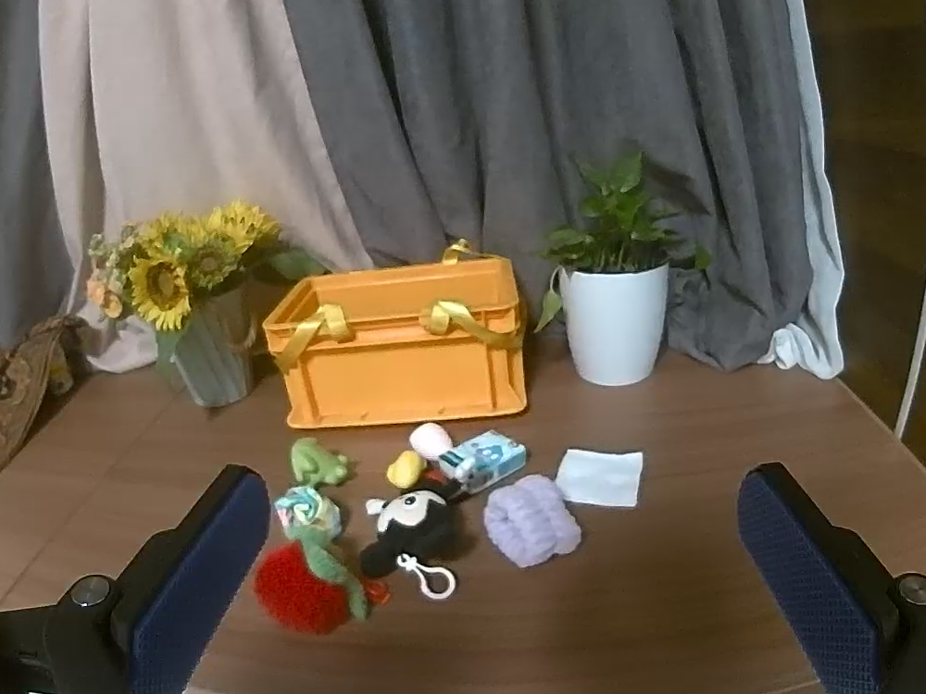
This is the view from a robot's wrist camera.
A bar sliding in from the left side of the image would reach which one last, the red soft ball or the white potted plant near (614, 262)? the white potted plant
The arm sets a ruler down so it separates the white potted plant from the red soft ball. Which side of the ruler is the red soft ball on in the image, right or left? left
Reading the picture as a north-up map, is the mouse plush further north than the white potted plant? no
For which would a laser rangefinder at the camera measure a shorter light flight time: the mouse plush or the white potted plant? the mouse plush
If y counts upward from the bottom of the image, does max(y of the white potted plant, y of the mouse plush) equal the y of the white potted plant? yes
